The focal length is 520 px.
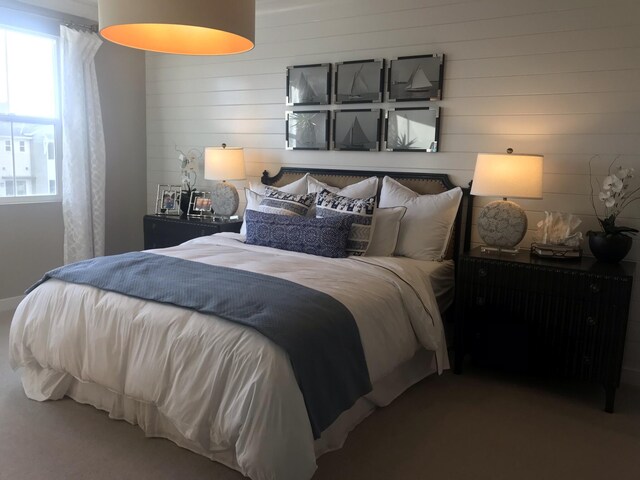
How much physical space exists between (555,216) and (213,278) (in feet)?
7.02

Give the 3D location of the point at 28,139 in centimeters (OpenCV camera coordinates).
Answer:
(-248, -86, 443)

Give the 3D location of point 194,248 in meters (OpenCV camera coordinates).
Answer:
(-0.82, 0.06, 3.40)

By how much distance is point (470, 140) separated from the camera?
3609 millimetres

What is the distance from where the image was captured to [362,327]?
7.87 feet

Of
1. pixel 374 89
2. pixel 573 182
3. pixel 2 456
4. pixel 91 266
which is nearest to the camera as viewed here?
pixel 2 456

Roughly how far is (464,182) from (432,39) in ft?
3.40

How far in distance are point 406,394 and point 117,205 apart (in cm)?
353

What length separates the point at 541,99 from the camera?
11.0 feet

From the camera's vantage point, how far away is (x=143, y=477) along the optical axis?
2.13m

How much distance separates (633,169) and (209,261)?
257 cm

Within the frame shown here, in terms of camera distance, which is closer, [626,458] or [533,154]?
[626,458]

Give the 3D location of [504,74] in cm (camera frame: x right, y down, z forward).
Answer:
(122, -110, 344)

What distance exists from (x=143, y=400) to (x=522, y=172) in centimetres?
241

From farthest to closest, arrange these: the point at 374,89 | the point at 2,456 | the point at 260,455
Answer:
the point at 374,89
the point at 2,456
the point at 260,455

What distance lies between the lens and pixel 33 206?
14.5ft

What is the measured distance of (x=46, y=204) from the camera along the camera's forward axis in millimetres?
4527

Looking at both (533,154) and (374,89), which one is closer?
(533,154)

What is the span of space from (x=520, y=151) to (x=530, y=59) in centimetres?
59

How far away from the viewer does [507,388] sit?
3078mm

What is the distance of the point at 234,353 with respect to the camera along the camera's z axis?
204cm

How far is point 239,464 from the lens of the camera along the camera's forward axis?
1.89 metres

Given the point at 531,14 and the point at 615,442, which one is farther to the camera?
the point at 531,14
